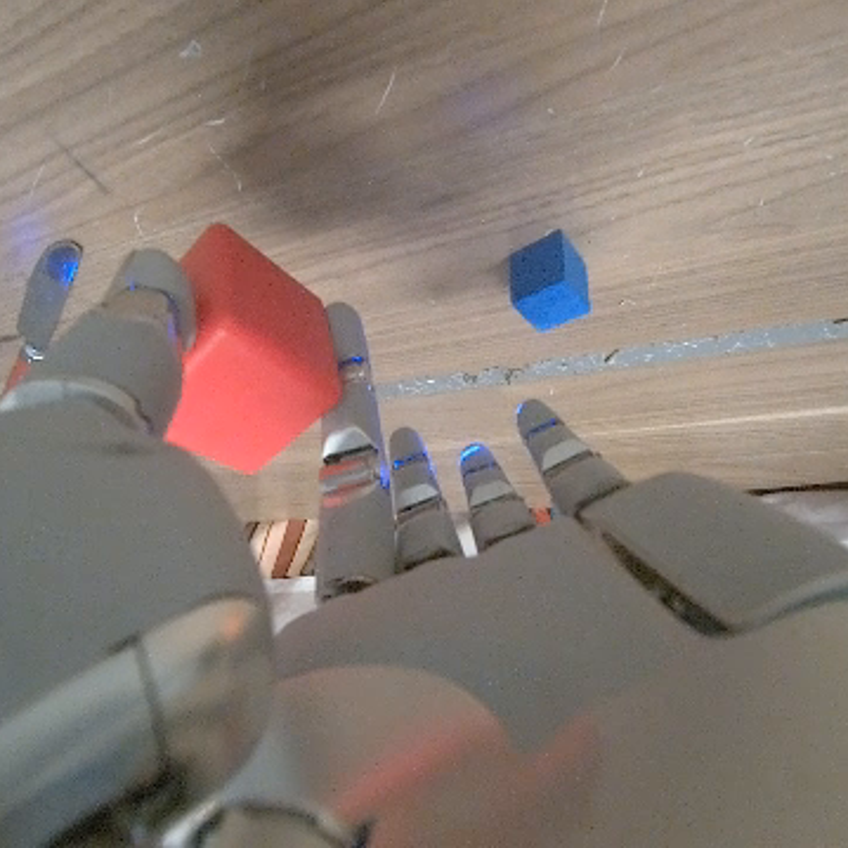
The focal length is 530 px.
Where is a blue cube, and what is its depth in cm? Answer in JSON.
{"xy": [546, 277], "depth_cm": 21.5}
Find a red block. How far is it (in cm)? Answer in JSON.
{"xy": [242, 353], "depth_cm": 12.6}
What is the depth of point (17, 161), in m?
0.21
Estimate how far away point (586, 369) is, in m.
0.31
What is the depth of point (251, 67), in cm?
16.8
